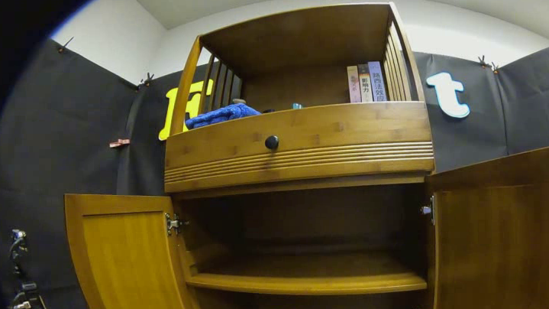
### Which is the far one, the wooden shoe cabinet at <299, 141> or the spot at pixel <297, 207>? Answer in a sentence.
Between the wooden shoe cabinet at <299, 141> and the spot at pixel <297, 207>, the object deeper in the scene is the spot at pixel <297, 207>.

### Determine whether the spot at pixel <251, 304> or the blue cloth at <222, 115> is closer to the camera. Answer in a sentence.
In the comparison between the spot at pixel <251, 304> and the blue cloth at <222, 115>, the closer to the camera is the blue cloth at <222, 115>.

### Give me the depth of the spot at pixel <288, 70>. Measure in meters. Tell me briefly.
The depth of the spot at pixel <288, 70> is 0.950 meters.

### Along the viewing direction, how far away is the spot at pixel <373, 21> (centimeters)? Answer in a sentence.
The camera is separated from the spot at pixel <373, 21> by 61.2 centimeters.

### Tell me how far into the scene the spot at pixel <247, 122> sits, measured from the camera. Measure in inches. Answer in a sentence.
Seen from the camera, the spot at pixel <247, 122> lies at a depth of 19.6 inches.

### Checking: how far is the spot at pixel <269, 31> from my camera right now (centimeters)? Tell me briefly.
The spot at pixel <269, 31> sits 71.3 centimeters from the camera.

